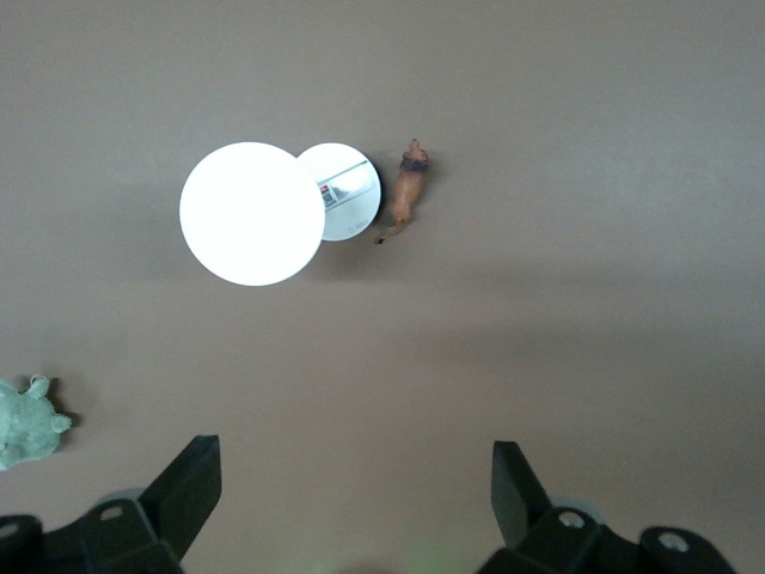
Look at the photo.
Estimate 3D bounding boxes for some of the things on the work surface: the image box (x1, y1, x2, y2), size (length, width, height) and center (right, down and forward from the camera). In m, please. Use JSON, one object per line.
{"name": "brown animal figurine", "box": [375, 139, 429, 245], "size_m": [0.122, 0.031, 0.074], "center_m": [0.026, -0.108, 0.562]}

